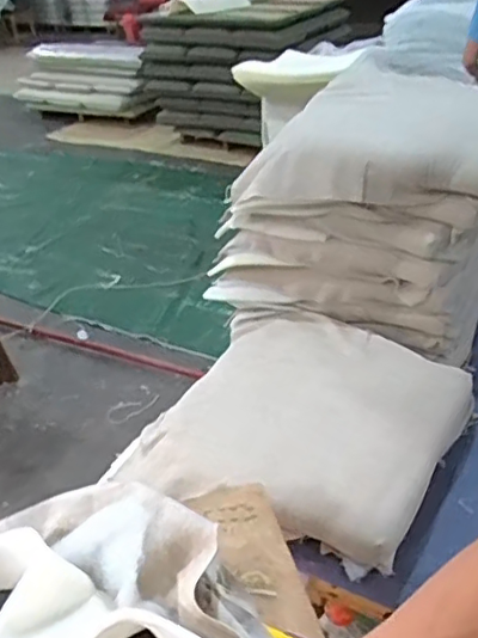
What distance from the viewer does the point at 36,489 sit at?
8.057 feet

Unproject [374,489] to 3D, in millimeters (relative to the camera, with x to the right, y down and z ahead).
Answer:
(221, 277, 1097)

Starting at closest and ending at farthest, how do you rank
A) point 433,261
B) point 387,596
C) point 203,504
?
point 203,504, point 387,596, point 433,261

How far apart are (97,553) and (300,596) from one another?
0.236 meters

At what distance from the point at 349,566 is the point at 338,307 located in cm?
57.4

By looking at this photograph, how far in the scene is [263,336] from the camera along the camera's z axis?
1.472 m

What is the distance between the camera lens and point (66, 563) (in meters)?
0.673

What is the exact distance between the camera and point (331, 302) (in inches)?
58.77

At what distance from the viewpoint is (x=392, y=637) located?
396 millimetres

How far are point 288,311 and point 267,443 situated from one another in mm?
444

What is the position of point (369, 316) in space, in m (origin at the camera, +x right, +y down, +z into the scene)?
(0.287, -0.007, 1.473)

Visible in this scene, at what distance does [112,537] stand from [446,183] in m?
0.953

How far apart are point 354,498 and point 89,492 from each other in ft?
1.639

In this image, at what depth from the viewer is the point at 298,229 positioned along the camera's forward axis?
4.801 feet

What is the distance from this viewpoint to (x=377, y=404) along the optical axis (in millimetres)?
1222

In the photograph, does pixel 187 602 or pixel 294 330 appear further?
pixel 294 330

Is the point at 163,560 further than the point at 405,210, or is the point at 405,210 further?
the point at 405,210

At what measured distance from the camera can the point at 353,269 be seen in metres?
1.431

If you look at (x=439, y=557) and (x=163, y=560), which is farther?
(x=439, y=557)

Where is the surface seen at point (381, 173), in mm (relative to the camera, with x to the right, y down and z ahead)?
(275, -280, 1295)

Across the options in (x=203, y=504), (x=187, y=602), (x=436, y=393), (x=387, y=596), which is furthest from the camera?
(x=436, y=393)

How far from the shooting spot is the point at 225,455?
1.181m

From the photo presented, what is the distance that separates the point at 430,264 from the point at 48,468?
5.572 feet
